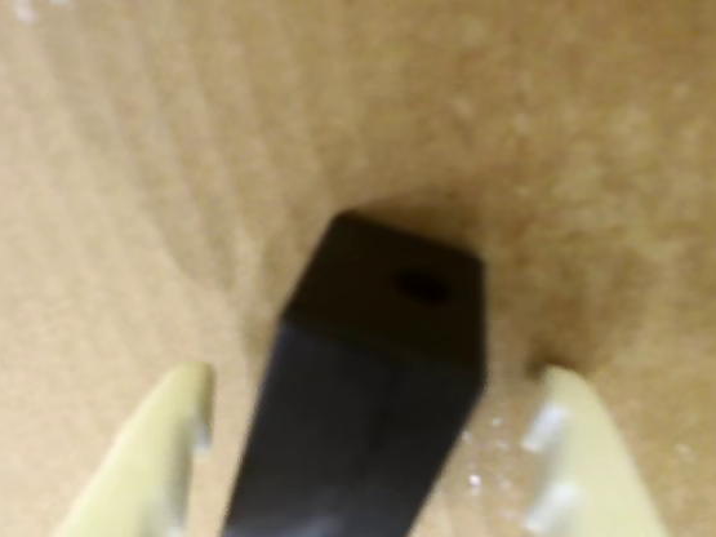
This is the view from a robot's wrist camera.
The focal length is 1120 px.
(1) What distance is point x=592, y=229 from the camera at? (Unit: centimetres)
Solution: In camera coordinates, point x=592, y=229 has a depth of 9.5 centimetres.
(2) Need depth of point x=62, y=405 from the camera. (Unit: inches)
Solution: Looking through the camera, point x=62, y=405 is about 4.5 inches away.
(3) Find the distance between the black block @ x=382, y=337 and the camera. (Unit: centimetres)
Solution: The camera is separated from the black block @ x=382, y=337 by 8.4 centimetres.
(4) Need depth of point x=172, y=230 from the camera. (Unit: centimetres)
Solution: The depth of point x=172, y=230 is 10.0 centimetres.
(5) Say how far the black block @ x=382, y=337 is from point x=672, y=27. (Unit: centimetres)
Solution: In the real scene, the black block @ x=382, y=337 and point x=672, y=27 are separated by 3.3 centimetres, point to point.
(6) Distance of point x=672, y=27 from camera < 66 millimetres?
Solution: No
